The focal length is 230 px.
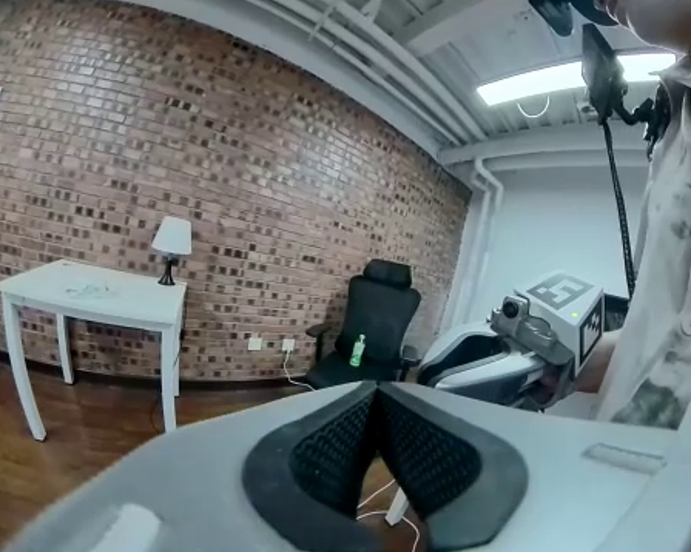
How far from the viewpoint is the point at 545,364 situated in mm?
156

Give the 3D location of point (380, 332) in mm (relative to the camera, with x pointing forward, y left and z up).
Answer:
(1531, -230, -381)

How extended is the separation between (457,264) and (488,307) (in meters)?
0.774

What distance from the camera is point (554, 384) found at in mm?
157

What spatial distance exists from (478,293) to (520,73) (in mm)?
1969

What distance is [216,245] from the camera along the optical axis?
1.330 metres

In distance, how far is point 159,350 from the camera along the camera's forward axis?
1.229 metres

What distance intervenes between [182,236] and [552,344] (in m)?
1.422

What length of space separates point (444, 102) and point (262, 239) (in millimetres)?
1731

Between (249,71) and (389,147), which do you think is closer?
(249,71)

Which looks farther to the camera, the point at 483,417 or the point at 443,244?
the point at 443,244

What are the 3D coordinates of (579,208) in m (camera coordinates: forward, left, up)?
(1.471, -2.117, 0.609)

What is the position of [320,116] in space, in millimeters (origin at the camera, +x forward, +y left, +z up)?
(1467, 203, 1137)

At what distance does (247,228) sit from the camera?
1.404 metres

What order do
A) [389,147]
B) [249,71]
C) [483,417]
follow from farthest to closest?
[389,147], [249,71], [483,417]

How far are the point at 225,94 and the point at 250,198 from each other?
2.207ft

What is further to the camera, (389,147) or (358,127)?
(389,147)

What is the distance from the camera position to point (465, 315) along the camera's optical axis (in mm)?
2270

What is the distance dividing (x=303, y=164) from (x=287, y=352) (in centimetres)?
136.7

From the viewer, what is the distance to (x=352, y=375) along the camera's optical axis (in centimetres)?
132.5

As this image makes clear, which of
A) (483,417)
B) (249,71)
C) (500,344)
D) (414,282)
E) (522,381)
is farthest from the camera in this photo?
(414,282)

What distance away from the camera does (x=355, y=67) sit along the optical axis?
4.823 ft

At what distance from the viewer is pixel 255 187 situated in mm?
1374
